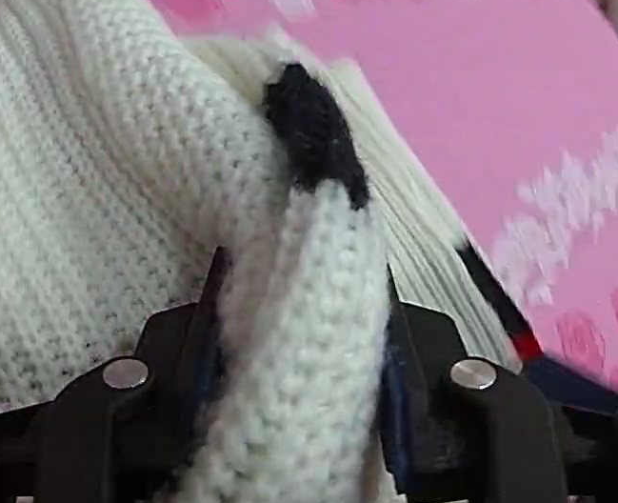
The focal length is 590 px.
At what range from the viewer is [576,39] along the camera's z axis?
51.0 cm

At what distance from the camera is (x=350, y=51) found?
0.347 meters

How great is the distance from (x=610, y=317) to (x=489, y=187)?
11.1cm

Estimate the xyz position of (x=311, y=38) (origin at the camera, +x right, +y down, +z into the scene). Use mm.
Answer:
(2, -128, 339)

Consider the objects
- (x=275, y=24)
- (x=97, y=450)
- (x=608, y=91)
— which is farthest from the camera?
(x=608, y=91)

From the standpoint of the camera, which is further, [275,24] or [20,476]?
[275,24]

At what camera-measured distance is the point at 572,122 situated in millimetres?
418

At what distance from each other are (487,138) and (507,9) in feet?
0.667

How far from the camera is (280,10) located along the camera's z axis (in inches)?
13.37

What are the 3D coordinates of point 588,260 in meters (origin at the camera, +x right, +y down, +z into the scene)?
(0.171, 0.012, 0.336)

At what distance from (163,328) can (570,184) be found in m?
0.347

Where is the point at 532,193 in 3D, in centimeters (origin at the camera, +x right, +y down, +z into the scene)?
(13.8, -3.1, 34.5)

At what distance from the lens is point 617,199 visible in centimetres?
39.0

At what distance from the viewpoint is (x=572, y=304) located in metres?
0.310

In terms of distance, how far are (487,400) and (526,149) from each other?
329 mm

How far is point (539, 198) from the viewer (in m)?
0.345

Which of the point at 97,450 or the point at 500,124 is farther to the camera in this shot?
the point at 500,124

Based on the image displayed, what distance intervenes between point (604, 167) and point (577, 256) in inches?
4.51

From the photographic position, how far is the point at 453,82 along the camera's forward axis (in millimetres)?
374

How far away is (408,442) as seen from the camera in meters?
0.073

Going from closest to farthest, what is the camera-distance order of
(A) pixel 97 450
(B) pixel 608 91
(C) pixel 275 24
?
(A) pixel 97 450, (C) pixel 275 24, (B) pixel 608 91

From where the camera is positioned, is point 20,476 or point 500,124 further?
point 500,124

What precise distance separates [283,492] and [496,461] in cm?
2.9
